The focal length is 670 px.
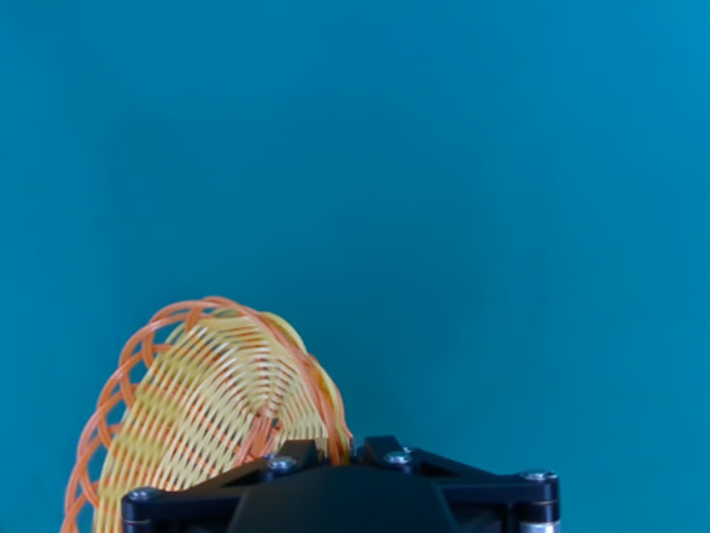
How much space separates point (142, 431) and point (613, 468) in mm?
245

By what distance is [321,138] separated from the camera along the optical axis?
354 millimetres

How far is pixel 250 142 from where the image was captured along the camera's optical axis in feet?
1.179

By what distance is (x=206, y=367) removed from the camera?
23.0 cm

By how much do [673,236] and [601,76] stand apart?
0.286 feet

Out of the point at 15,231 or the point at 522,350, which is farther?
the point at 15,231

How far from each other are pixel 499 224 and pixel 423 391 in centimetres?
9.7

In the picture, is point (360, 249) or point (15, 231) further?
point (15, 231)

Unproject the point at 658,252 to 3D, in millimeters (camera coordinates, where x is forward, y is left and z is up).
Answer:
(337, -152, 7)

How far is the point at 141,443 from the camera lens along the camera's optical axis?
22.4 centimetres

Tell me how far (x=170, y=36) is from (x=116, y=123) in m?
0.056

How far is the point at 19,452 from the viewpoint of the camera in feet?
1.284

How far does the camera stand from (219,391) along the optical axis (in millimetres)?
230

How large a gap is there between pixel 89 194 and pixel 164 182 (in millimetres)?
45

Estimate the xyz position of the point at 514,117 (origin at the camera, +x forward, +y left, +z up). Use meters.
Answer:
(0.341, -0.081, 0.075)

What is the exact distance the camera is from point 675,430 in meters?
0.343

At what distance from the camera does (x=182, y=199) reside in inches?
14.45

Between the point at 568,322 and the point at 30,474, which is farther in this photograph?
the point at 30,474

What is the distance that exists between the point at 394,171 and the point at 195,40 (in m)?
0.127

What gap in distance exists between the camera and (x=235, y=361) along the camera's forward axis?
23.1 centimetres

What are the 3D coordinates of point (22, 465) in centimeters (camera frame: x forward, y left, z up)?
(39.2, 19.6, -11.7)
